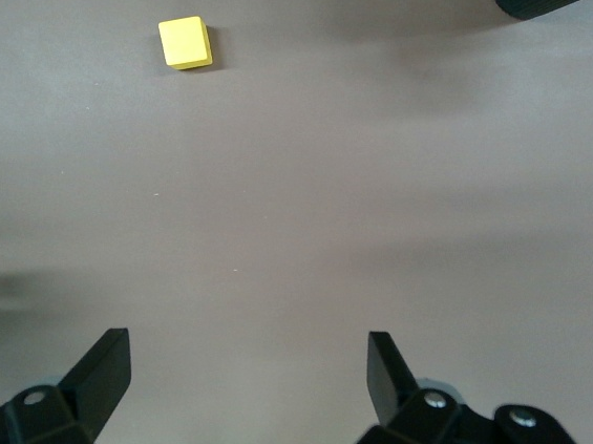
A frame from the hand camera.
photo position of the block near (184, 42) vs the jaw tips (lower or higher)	higher
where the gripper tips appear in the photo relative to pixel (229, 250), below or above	below
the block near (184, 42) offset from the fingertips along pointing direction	33.5 cm
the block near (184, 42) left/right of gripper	left
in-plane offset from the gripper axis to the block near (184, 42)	9.8 cm to the left, 19.9 cm up
